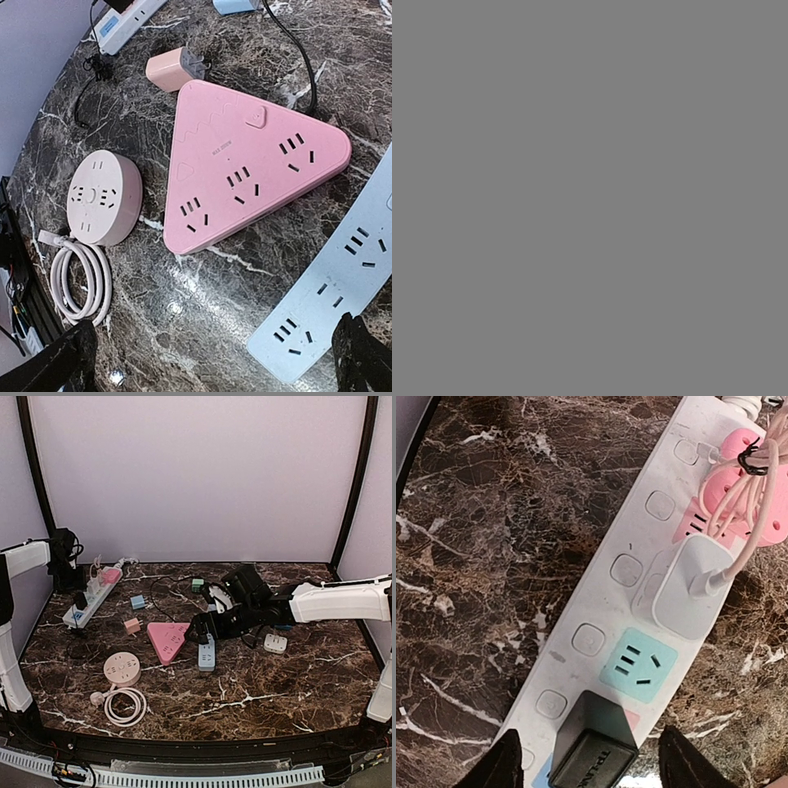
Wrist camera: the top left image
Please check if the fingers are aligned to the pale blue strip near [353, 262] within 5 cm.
nope

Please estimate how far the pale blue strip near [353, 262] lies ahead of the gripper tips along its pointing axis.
2.1 in

